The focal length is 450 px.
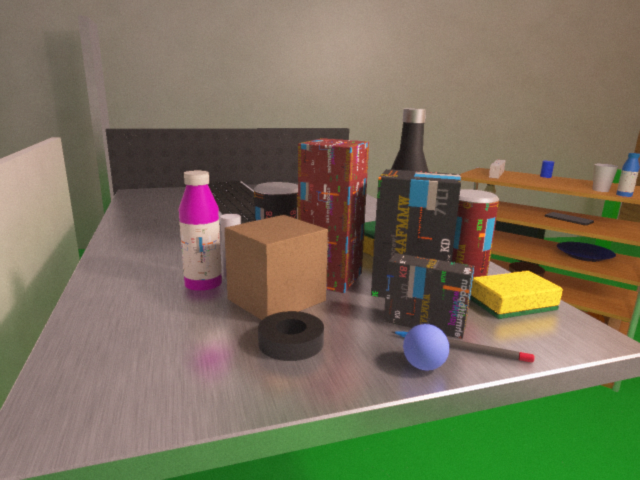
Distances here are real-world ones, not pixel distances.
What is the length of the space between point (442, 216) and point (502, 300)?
120 mm

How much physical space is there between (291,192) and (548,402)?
52.02 inches

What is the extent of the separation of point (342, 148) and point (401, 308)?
19.9 centimetres

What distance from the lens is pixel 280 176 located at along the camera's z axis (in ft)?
4.154

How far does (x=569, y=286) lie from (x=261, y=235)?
162.3cm

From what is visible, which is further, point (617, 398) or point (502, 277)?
point (617, 398)

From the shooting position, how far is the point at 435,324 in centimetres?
49.3

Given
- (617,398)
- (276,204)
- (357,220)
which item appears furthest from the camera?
(617,398)

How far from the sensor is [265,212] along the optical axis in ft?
2.207

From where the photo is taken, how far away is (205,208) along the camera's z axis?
1.833 feet

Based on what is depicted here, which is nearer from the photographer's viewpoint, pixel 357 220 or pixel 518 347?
pixel 518 347

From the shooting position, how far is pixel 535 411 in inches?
57.65

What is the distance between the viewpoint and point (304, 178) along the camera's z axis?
563 millimetres

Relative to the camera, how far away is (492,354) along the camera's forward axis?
1.491 feet

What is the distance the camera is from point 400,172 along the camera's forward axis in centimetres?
56.8

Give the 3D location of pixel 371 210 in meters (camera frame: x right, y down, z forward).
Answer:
(0.115, -0.066, 1.004)

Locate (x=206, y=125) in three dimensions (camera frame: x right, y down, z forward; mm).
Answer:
(-681, -687, 2691)
